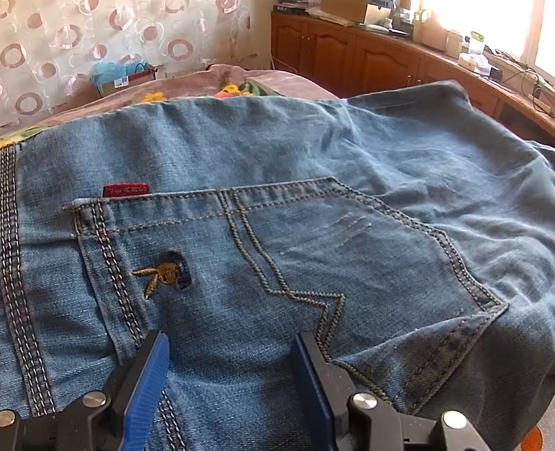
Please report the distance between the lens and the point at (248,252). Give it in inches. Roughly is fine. Around 5 in.
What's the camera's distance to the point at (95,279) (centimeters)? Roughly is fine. Somewhere near 11 cm.
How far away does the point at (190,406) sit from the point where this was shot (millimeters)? I'd estimate 90 mm.
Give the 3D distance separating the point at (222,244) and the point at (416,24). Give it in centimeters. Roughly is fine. About 177 cm, straight-line.
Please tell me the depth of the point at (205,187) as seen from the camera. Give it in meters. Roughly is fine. It's roughly 0.15 m from the lens.
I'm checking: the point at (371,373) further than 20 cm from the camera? no
